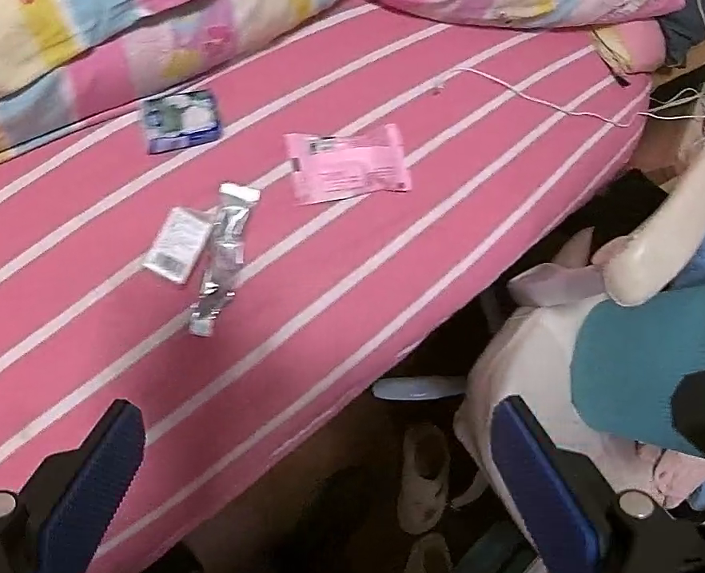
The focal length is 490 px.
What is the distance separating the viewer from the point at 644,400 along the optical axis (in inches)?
20.36

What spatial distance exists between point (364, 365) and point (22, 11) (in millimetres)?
462

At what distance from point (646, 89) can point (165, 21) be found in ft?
3.08

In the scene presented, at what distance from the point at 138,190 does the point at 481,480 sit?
0.89 meters

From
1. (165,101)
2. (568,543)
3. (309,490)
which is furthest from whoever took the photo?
(309,490)

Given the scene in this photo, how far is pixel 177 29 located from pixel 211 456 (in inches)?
15.39

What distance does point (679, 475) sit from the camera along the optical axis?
2.245ft

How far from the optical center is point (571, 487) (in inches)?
3.45

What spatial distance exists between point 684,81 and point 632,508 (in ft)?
4.24

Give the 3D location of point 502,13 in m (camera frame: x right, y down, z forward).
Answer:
(0.219, -0.383, 0.601)

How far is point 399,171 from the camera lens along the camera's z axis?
1.703 ft

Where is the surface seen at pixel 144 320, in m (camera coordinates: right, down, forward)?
(-0.183, 0.031, 0.408)

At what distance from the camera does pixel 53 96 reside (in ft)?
1.12

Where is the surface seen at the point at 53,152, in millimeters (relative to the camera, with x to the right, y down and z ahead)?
(-278, -125, 390)

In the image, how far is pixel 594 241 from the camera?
0.69 meters

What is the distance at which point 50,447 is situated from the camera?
355 mm

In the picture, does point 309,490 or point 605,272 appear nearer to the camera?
point 605,272

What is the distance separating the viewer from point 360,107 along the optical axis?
1.756 ft

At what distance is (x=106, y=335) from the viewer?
392mm

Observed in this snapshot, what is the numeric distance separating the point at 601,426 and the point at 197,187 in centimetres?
60.4

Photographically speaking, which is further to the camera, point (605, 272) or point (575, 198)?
point (575, 198)

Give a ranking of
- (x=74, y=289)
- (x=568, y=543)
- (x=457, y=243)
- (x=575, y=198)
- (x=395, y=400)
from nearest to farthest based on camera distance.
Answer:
1. (x=568, y=543)
2. (x=74, y=289)
3. (x=457, y=243)
4. (x=575, y=198)
5. (x=395, y=400)

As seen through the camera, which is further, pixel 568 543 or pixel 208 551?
pixel 208 551
